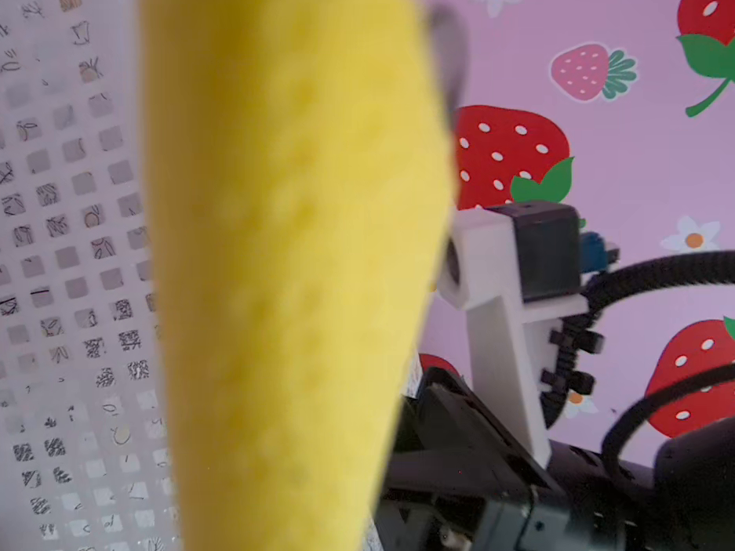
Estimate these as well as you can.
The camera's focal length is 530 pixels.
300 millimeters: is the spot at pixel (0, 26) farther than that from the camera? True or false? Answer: false
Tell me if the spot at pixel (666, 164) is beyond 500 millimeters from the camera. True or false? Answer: true
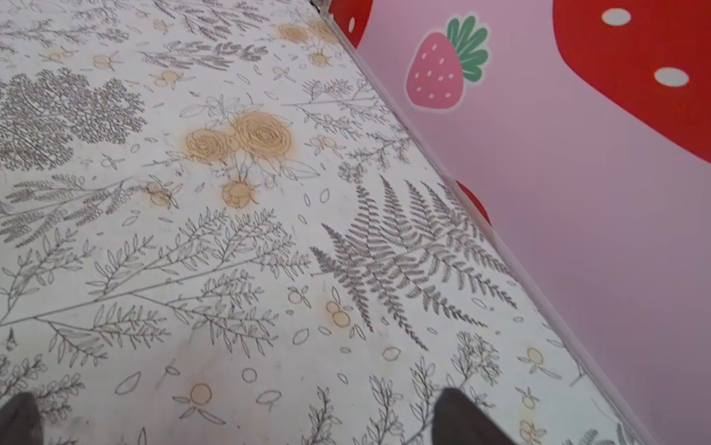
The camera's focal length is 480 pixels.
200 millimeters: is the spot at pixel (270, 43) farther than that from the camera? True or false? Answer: true
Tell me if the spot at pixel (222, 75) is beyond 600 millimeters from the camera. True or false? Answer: false
